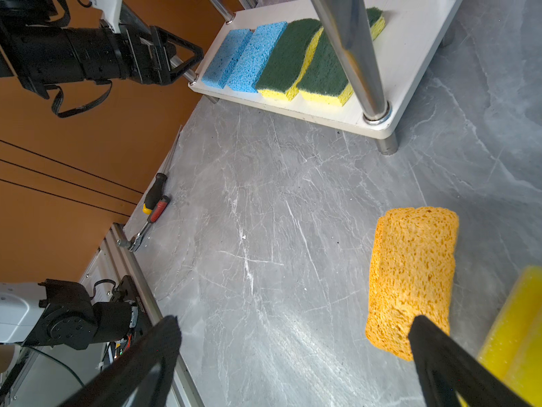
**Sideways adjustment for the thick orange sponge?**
3.6 in to the right

